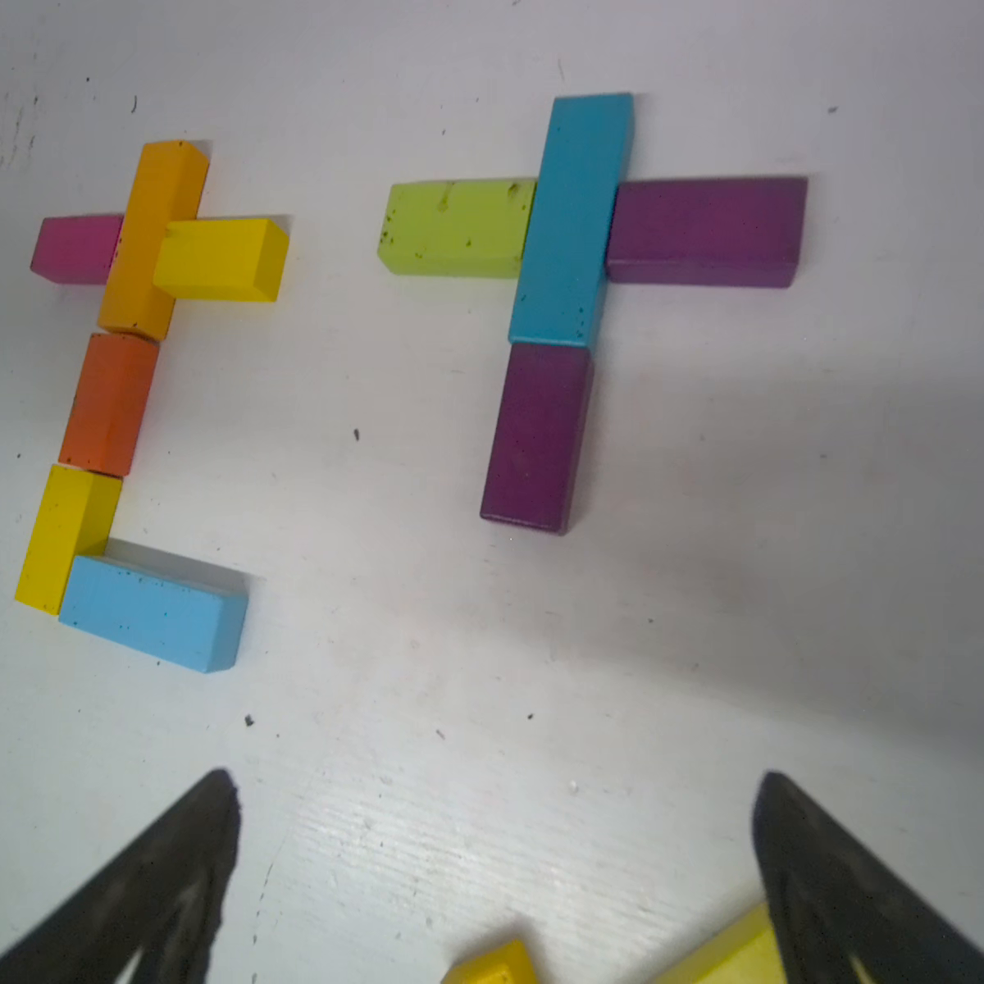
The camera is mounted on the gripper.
I want to know how far the lime block seen at [457, 228] is from the camera.
A: 208 mm
B: 566 mm
C: 343 mm
D: 934 mm
Answer: A
Determine the vertical component, in the gripper camera image, of the teal block seen at [571, 220]'s offset from the gripper's pointing line.
A: 79 mm up
B: 79 mm down
Answer: A
Give the vertical distance between the gripper's pointing direction and the lime block seen at [457, 228] in the hand-mounted camera view.
A: 76 mm up
B: 76 mm down
Answer: A
What left-right shift would put the TCP in line with the purple block seen at [706, 230]?
A: 71 mm to the left
B: 71 mm to the right
Answer: B
Along the gripper's pointing direction, would the purple block seen at [706, 230] lie beyond a 200 mm advance?
A: No
B: Yes
Answer: A
how about the purple block seen at [706, 230], up or down from the gripper's centerline in the gripper cam?
A: up
B: down
Answer: A
